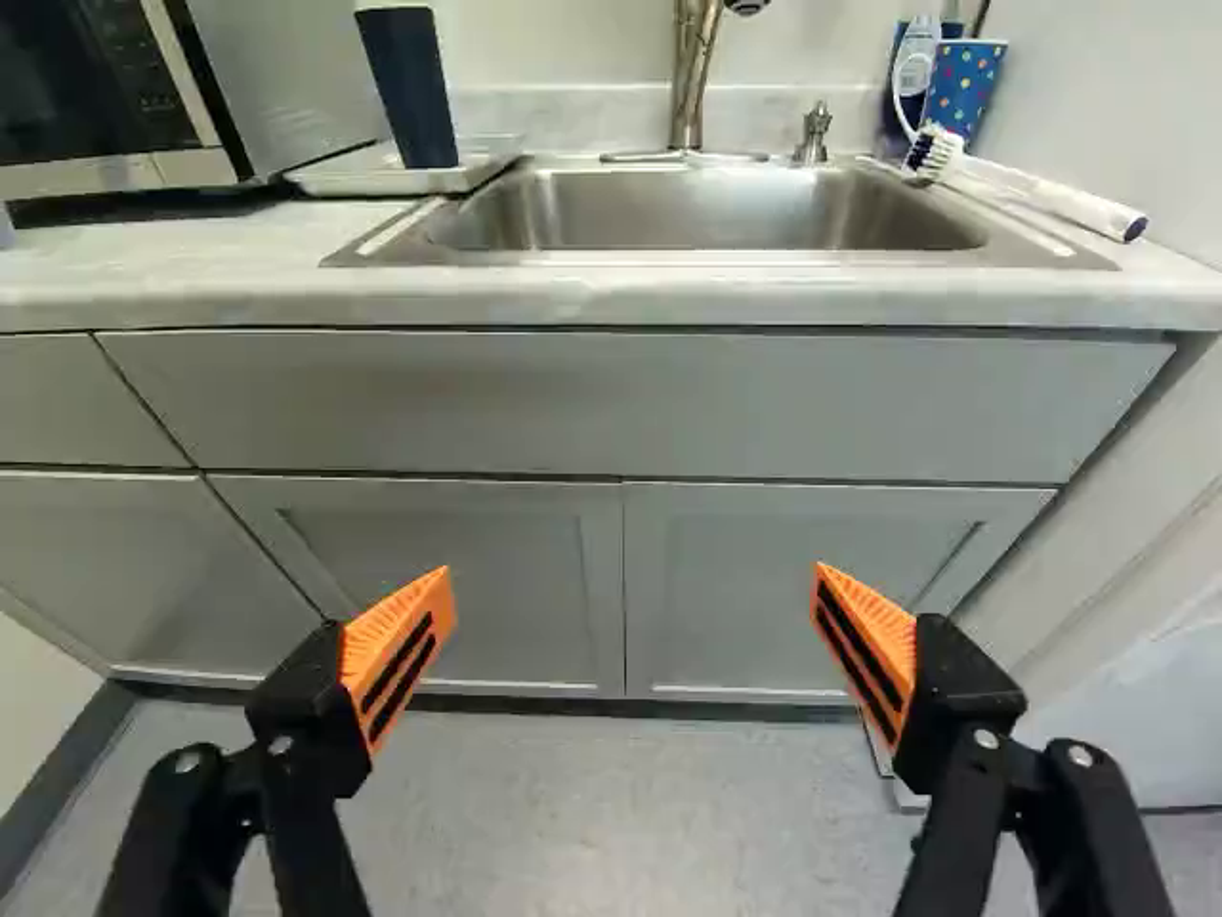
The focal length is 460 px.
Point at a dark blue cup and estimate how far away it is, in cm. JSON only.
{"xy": [407, 88], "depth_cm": 52.2}
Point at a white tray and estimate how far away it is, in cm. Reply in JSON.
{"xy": [388, 176], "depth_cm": 53.4}
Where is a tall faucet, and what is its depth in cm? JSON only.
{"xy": [694, 69], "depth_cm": 63.7}
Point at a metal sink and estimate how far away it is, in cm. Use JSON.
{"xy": [701, 209], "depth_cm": 72.4}
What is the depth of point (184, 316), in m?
0.371
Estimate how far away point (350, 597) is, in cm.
67.1
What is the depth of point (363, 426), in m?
0.444
